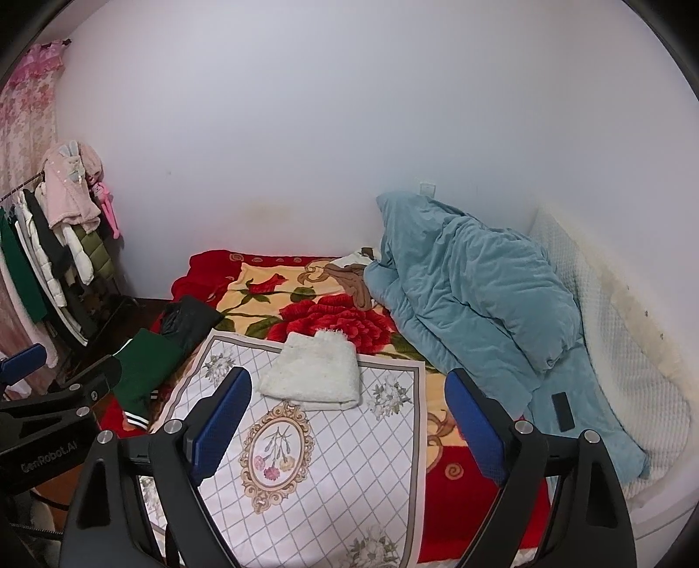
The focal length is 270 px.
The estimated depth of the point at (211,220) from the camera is 1446 millimeters.
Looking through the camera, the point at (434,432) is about 816 millimeters away.
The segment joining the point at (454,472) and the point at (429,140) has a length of 1417 millimeters.
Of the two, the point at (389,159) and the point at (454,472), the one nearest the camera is the point at (454,472).
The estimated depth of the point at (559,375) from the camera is 850 millimeters.
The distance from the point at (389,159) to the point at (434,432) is 1227 millimeters.
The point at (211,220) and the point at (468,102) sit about 1580 millimeters from each other.
